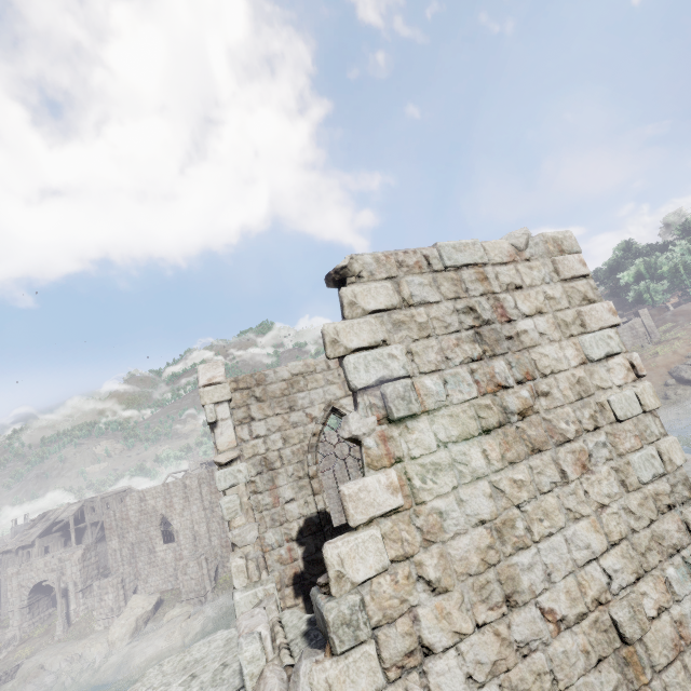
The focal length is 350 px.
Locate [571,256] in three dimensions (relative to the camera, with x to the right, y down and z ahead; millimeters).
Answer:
(3496, -1377, 5340)

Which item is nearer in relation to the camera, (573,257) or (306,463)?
(573,257)

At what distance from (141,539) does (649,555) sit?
42289mm

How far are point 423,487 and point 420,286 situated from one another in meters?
2.34

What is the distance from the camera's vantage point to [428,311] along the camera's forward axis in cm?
427

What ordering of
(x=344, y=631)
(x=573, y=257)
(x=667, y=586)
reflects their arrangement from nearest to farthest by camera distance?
(x=344, y=631) → (x=667, y=586) → (x=573, y=257)

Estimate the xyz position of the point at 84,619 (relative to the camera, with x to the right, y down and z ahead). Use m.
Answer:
(-24.60, 25.82, 32.59)

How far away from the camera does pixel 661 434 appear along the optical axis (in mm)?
4848

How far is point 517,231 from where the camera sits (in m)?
5.15

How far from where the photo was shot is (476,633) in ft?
10.8

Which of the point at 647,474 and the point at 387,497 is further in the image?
the point at 647,474

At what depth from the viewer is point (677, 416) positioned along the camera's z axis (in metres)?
33.1

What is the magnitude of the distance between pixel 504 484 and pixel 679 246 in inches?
4112

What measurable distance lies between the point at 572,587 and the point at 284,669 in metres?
3.10

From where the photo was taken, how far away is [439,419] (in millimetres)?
3869

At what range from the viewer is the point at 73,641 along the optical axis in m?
30.0

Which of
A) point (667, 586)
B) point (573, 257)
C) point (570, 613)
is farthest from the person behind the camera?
point (573, 257)

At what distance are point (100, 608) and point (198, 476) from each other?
1350 cm

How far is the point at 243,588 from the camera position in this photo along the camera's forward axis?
15.7 feet

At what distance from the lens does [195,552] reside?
32875mm

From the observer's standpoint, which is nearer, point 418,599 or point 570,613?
point 418,599

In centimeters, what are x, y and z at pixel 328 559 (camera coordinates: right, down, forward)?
(-15, 190, 306)

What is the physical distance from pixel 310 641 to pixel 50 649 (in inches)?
1678
